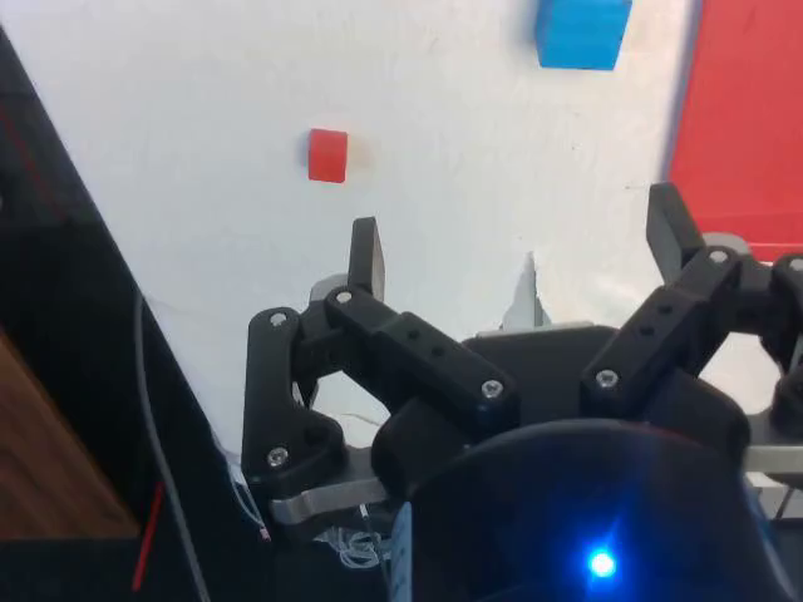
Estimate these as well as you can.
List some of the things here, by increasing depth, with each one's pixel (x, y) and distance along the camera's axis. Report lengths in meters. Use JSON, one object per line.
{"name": "blue cube", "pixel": [570, 34], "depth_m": 0.493}
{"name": "small red cube", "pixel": [328, 149], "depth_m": 0.591}
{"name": "red box", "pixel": [737, 163], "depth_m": 0.616}

